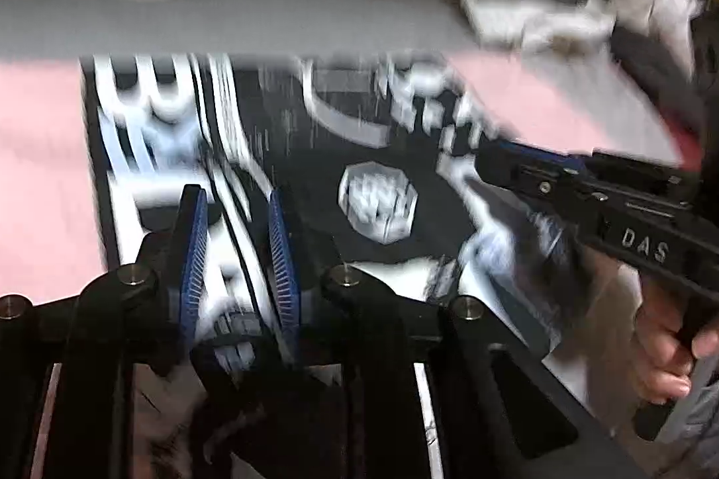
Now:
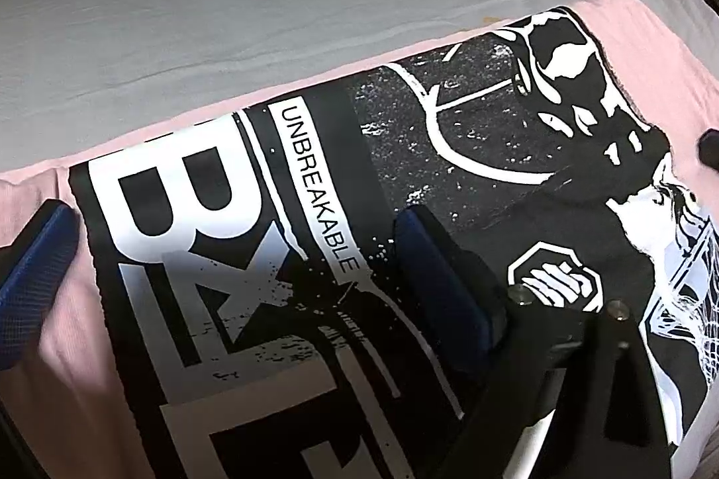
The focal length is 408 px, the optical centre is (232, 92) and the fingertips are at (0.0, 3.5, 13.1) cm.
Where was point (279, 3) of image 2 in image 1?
[223, 33]
